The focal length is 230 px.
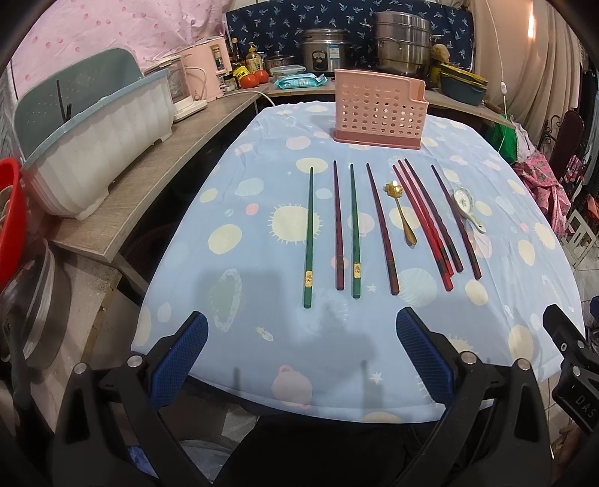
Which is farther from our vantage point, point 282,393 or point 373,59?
point 373,59

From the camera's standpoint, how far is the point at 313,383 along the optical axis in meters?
0.17

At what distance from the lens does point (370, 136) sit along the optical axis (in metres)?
0.40

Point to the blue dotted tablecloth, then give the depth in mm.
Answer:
[243,209], 316 mm

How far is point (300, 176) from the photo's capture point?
356 mm

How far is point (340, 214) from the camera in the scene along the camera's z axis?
292mm

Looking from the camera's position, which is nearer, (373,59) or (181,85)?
(181,85)

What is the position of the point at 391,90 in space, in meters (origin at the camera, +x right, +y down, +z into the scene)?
(0.164, -0.274, 0.324)

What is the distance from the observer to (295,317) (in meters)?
0.21

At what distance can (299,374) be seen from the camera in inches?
6.88

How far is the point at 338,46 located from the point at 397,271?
3.521 ft

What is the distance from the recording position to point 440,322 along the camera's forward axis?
0.618 ft

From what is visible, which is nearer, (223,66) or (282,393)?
(282,393)

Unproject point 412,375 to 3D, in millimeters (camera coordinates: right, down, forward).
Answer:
(99, 116, 161)

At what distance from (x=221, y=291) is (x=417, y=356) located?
0.669 ft

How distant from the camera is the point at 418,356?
0.271 feet

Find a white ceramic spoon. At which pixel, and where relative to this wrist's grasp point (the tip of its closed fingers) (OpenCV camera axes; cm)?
(468, 206), offset (26.3, -9.3, 15.7)

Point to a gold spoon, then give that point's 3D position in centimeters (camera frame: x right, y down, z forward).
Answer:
[402, 215], at (13.7, -3.7, 28.6)

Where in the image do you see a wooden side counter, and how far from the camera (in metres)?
(149, 187), 0.310 metres

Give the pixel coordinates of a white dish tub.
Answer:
[101,139]

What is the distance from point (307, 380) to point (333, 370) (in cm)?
2.3

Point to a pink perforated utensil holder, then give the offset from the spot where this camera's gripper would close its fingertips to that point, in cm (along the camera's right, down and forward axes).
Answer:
[377, 108], offset (14.5, -28.4, 22.8)

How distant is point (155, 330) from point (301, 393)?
0.571ft
